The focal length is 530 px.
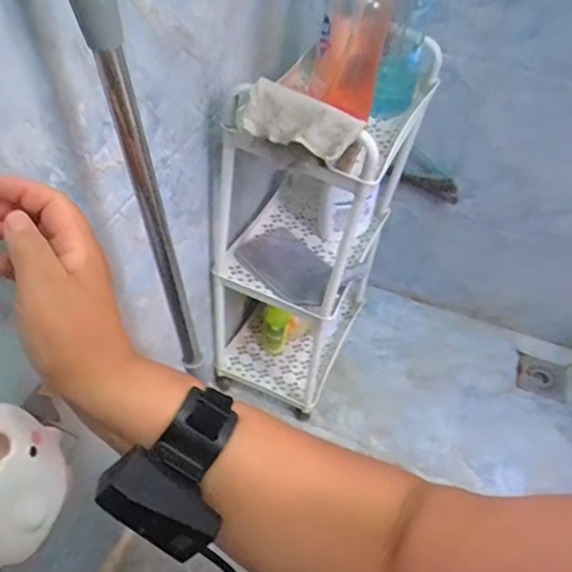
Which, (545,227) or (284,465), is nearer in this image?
(284,465)

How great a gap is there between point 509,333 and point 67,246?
108.7 cm

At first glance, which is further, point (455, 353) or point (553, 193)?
point (455, 353)

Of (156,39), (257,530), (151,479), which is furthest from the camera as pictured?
(156,39)

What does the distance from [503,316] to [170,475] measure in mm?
1059

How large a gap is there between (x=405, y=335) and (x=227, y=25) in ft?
2.515

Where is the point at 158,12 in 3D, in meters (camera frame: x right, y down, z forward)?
(-0.124, -0.265, 0.516)

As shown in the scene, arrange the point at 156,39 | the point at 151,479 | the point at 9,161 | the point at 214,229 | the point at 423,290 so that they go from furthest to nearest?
the point at 423,290 → the point at 214,229 → the point at 156,39 → the point at 9,161 → the point at 151,479

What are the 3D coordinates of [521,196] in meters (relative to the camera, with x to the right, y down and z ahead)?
(0.439, -0.167, 0.992)

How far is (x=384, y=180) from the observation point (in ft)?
3.342

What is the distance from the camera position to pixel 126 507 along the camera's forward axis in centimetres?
28.3

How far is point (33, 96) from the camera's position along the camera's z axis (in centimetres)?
39.1

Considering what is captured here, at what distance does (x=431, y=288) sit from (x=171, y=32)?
86.9cm

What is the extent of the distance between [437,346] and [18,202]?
100.1 centimetres

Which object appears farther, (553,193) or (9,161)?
(553,193)

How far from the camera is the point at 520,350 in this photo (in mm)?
1179

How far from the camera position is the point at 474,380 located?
1118 millimetres

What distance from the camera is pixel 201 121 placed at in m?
0.665

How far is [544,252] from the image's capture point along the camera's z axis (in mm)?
1075

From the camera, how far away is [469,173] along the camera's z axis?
3.362 ft

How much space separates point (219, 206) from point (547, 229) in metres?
0.662

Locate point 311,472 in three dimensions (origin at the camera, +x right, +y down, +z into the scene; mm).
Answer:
(16, 116, 330)

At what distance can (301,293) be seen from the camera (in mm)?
830
